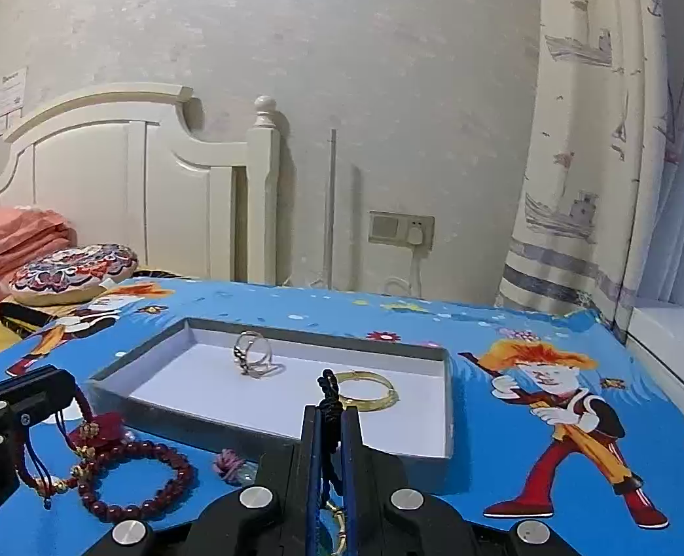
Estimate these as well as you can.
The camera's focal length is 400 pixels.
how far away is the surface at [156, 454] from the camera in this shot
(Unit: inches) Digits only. 9.8
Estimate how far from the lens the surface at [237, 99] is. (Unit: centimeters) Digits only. 109.9
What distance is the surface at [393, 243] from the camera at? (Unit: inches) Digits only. 43.7
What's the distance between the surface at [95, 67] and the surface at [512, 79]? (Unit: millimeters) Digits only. 1410
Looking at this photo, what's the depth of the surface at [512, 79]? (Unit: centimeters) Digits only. 94.3
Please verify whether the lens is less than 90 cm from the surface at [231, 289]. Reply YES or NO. YES
